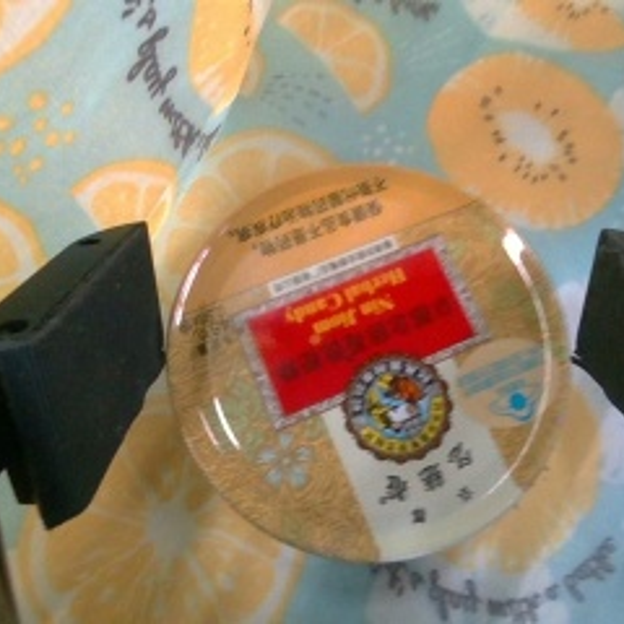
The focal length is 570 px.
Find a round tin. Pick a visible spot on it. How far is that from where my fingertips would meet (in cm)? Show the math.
Where the fingertips would meet: pixel (357, 287), depth ≈ 10.8 cm
Round tin: pixel (367, 378), depth ≈ 7.9 cm
Ahead = object depth − fingertip depth = 7.9 − 10.8 = -2.9 cm
Right of the fingertips ≈ 0.0 cm
Down from the fingertips ≈ 1.4 cm
Straight-line distance = √(ahead² + right² + down²) = √((-2.9)² + 0.0² + 1.4²) = 3.2 cm
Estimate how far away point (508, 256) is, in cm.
8.2
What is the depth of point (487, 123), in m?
0.138
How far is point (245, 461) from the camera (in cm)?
7.6
